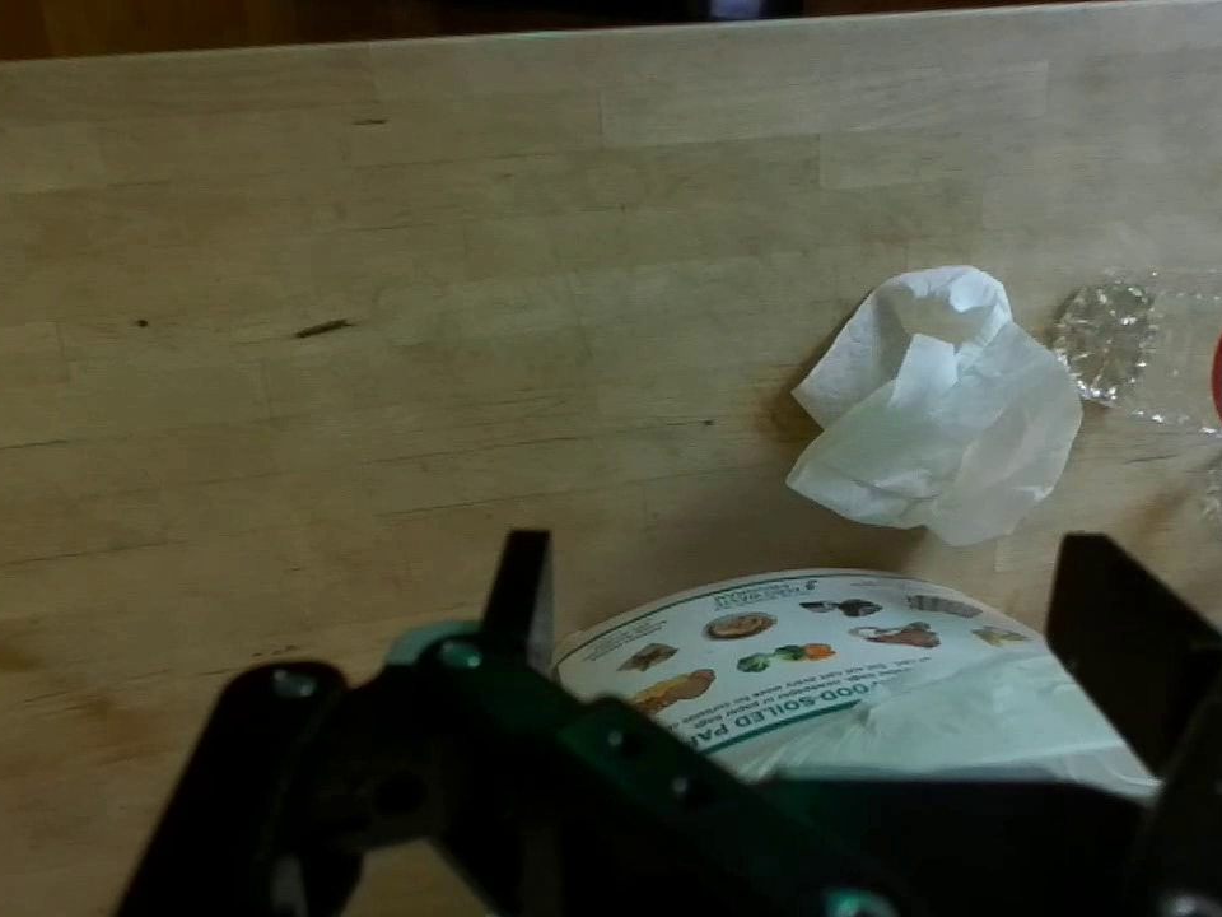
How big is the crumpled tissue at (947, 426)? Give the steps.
Actual size ≈ 11.2 cm
Edge pixels: (835, 339), (1042, 499)
Size in pixels = √((1042 - 835)² + (499 - 339)²) = 262 px
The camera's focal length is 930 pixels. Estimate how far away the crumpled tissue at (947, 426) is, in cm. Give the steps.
Depth = focal length × actual size / size in pixels = 930 × 11.2 / 262 = 39.8 cm
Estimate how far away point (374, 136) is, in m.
0.35
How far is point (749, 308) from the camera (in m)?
0.39
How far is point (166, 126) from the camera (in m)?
0.34
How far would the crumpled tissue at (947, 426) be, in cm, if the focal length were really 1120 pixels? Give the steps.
Depth = focal length × actual size / size in pixels = 1120 × 11.2 / 262 = 47.9 cm
